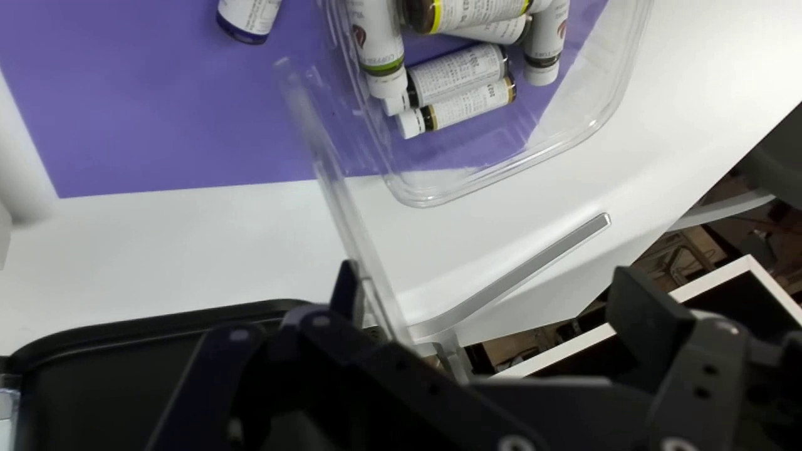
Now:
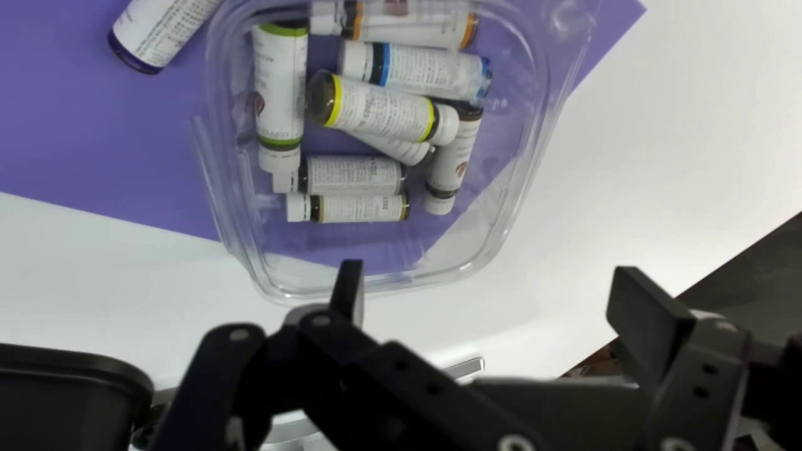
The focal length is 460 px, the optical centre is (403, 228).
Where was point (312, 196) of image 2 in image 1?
[422, 108]
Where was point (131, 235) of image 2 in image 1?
[278, 192]
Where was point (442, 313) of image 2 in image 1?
[561, 181]
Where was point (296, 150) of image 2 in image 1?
[402, 69]
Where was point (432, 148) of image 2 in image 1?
[529, 17]
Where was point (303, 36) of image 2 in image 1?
out of view
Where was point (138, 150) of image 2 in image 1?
[263, 116]
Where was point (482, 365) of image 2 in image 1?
[608, 219]
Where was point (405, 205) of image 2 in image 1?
[510, 86]
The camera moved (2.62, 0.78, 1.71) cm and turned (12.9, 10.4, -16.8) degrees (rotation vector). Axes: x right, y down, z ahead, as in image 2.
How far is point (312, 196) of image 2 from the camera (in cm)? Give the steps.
In image 1: (422, 108)
Lens distortion: small
With the camera's turn undone = (422, 108) rotated by (-12.9, -10.4, 16.8) degrees = (358, 211)
Shift in x = 358 - 312 = 46 px
Pixels from centre = 358 - 403 = -45 px
Depth = (focal length · move right - pixels from centre · move ahead) / shift = (460 · 2.62 - (-45) · 1.71) / 46 = (1205.2 - (-76.95)) / 46 = 1282.15 / 46 = 27.9 cm
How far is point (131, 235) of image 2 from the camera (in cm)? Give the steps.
In image 1: (278, 192)
Lens distortion: small
With the camera's turn undone = (278, 192) rotated by (-12.9, -10.4, 16.8) degrees = (185, 246)
Shift in x = 185 - 131 = 54 px
Pixels from centre = 185 - 403 = -218 px
Depth = (focal length · move right - pixels from centre · move ahead) / shift = (460 · 2.62 - (-218) · 1.71) / 54 = (1205.2 - (-372.78)) / 54 = 1577.98 / 54 = 29.2 cm
